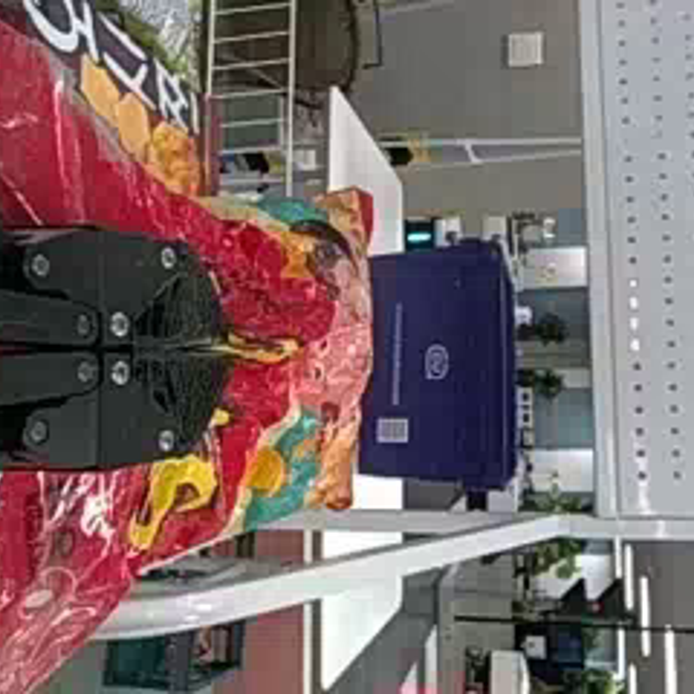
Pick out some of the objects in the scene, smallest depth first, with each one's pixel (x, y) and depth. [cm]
1. green plant: [143, 33]; 42.7 cm
2. blue plastic box: [438, 403]; 134.4 cm

